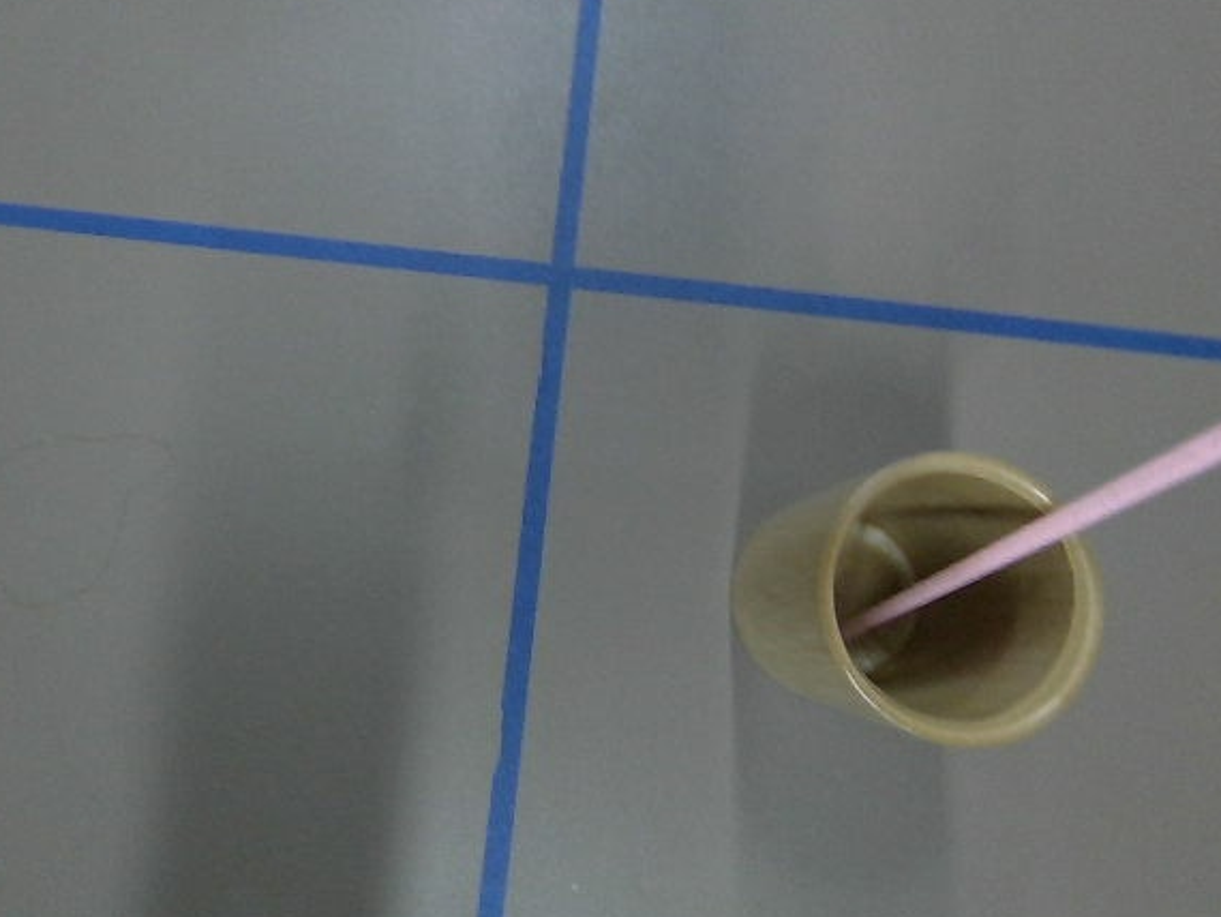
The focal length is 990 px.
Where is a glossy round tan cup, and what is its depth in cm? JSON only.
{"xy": [990, 660], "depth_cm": 31.5}
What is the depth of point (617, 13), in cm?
44.8
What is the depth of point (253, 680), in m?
0.390
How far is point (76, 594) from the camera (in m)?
0.395
